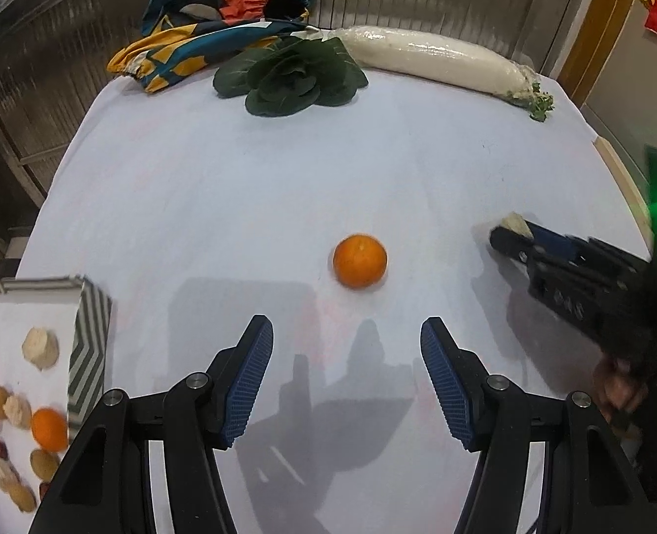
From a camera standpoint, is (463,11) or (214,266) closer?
(214,266)

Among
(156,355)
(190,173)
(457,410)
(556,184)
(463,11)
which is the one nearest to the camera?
(457,410)

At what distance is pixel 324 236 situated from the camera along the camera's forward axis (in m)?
0.216

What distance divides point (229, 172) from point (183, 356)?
15.4 cm

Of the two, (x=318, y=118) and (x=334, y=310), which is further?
(x=318, y=118)

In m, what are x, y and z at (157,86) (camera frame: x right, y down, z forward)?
(-0.233, -0.236, 0.305)

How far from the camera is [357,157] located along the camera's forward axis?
0.842ft

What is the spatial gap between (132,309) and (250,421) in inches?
4.40

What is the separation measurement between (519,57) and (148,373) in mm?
817

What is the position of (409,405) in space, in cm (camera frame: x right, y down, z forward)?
(4.7, 8.3, 16.2)

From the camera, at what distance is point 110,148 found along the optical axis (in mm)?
259

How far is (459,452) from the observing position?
5.77 inches

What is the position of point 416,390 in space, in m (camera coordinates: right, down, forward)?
(0.052, 0.075, 0.167)

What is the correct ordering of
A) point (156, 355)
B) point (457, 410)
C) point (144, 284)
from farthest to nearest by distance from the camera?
point (144, 284) > point (156, 355) > point (457, 410)

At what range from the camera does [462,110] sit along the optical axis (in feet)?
1.036

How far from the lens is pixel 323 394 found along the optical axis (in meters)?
0.164

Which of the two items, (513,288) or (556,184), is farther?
(556,184)

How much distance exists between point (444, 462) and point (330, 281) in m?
0.138

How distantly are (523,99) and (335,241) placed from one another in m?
0.381

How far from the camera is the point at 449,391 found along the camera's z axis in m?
0.084

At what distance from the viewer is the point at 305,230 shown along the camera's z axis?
217 millimetres

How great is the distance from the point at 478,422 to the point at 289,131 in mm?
279

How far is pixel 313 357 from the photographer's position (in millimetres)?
175
